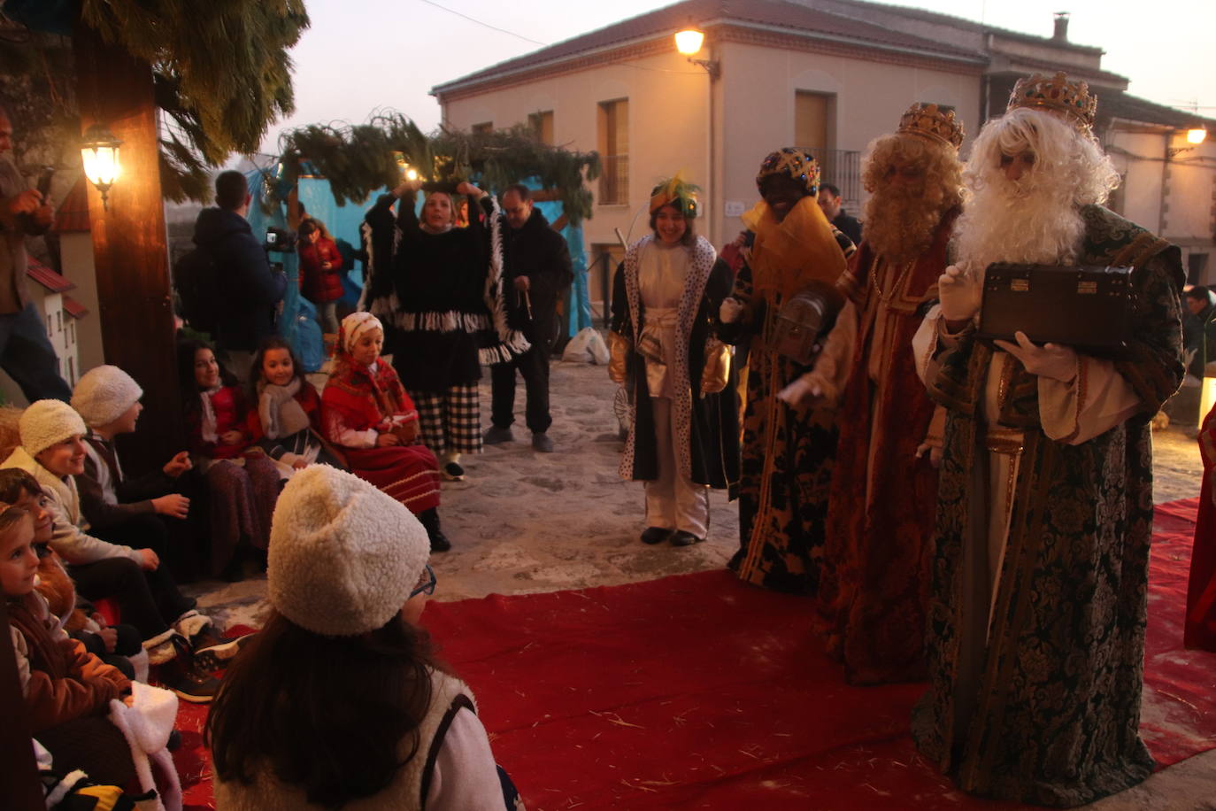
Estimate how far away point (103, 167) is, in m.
4.438
